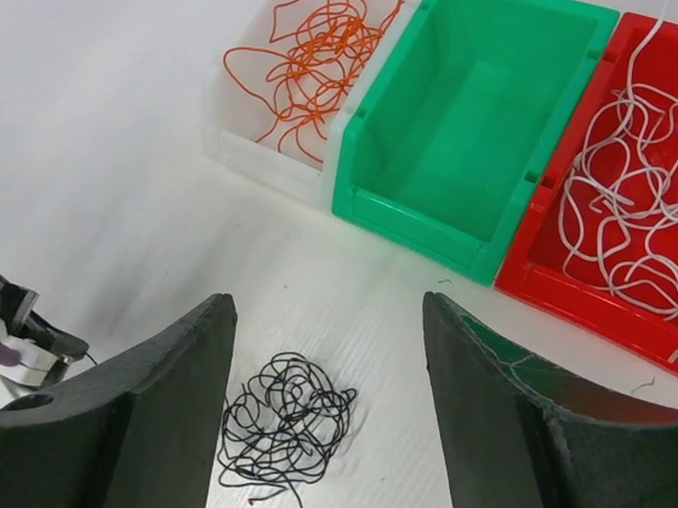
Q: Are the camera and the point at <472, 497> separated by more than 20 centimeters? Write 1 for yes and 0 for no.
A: 0
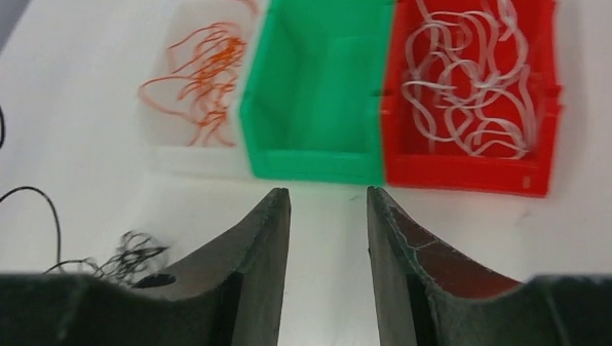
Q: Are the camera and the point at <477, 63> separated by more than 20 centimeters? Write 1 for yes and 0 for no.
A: 1
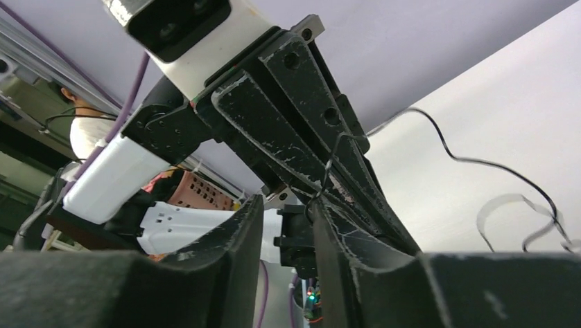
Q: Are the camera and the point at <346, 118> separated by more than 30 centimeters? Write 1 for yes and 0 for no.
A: 0
